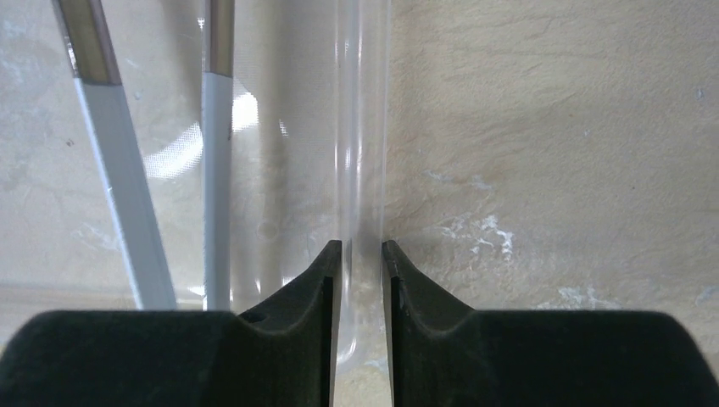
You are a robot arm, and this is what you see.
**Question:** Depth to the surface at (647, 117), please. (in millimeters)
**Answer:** Roughly 137 mm.

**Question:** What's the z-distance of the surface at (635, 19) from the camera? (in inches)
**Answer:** Roughly 5.0 in.

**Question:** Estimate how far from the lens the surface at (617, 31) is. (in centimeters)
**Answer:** Roughly 13.0 cm.

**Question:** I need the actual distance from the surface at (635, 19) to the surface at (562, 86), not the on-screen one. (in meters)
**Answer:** Roughly 0.032 m.

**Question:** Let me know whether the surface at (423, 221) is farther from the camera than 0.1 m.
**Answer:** Yep.

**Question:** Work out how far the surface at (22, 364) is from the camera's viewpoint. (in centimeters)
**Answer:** Roughly 3.2 cm.

